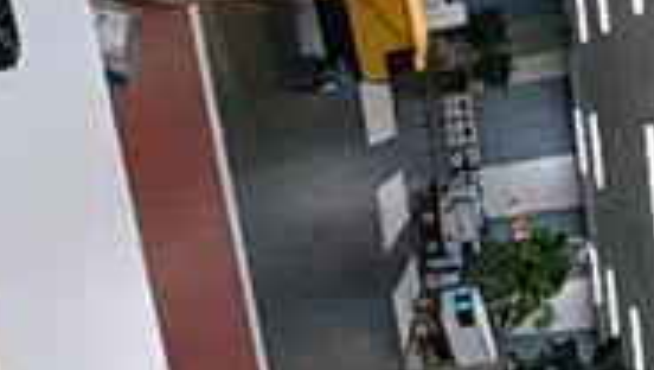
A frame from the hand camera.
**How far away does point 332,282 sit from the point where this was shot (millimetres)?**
4704

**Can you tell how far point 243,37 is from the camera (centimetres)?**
376.6

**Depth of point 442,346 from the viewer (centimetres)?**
752.0

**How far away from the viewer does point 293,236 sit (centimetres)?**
405.3

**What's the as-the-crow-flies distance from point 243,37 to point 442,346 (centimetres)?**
466.7

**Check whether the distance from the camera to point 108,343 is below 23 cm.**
No

